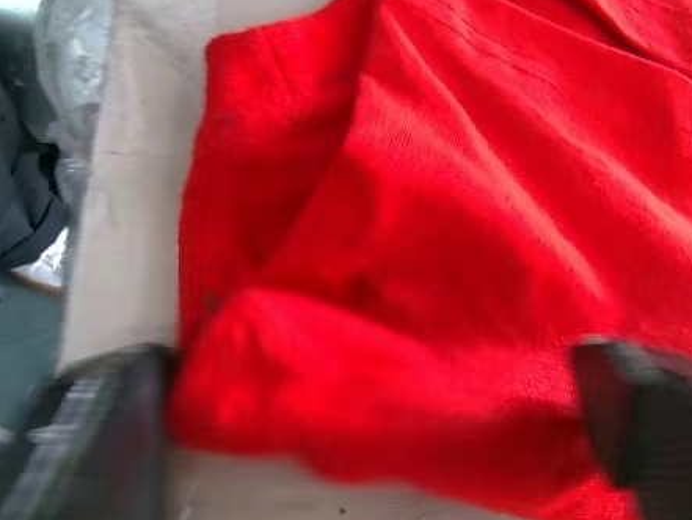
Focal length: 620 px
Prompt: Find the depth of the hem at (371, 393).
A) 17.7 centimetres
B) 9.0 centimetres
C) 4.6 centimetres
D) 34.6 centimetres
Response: B

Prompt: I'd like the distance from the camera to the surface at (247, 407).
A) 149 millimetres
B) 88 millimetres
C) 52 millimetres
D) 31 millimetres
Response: B

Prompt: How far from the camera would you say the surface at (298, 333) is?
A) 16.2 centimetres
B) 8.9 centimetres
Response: B

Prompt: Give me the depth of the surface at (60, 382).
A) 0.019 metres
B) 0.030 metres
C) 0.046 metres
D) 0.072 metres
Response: D

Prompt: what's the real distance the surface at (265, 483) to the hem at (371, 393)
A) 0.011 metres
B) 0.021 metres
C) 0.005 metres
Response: B

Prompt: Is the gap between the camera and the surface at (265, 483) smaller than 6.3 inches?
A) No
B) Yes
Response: B

